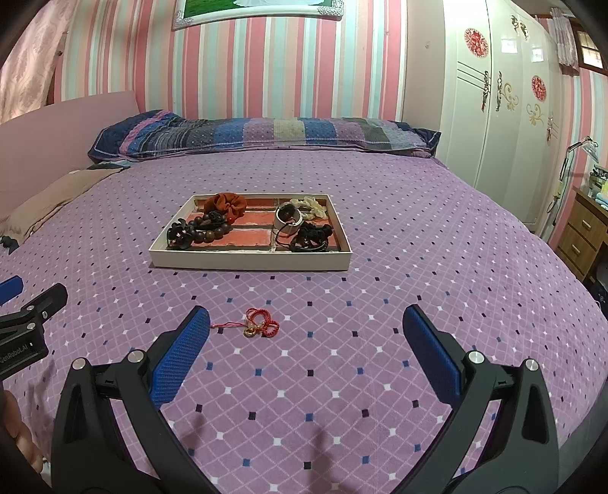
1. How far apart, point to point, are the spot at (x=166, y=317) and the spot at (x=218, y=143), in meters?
1.068
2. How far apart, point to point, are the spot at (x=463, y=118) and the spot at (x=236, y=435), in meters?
1.672
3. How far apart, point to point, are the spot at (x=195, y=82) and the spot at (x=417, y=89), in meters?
1.689
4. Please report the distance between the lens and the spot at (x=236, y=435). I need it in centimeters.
15.1
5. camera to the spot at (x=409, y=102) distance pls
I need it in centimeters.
144.7
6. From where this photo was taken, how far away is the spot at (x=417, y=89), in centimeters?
127.7
